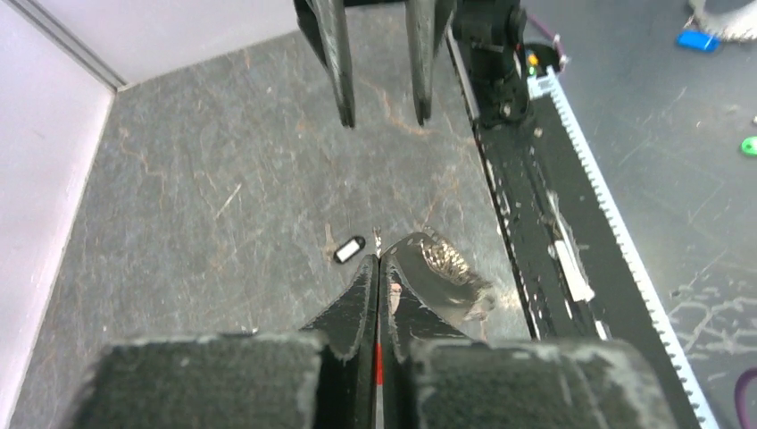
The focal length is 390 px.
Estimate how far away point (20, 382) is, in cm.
55.1
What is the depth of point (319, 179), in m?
0.58
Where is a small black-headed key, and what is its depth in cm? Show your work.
Location: (351, 249)
Endpoints: (334, 261), (363, 238)
Apparent span = sqrt((363 - 334)^2 + (261 - 238)^2) = 37 px
True span ≈ 4.8 cm
Distance = focal length * true span / apparent span = 390 * 4.8 / 37 = 50.6 cm
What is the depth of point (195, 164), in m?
0.66
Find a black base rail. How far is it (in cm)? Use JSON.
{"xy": [536, 224], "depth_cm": 46.2}
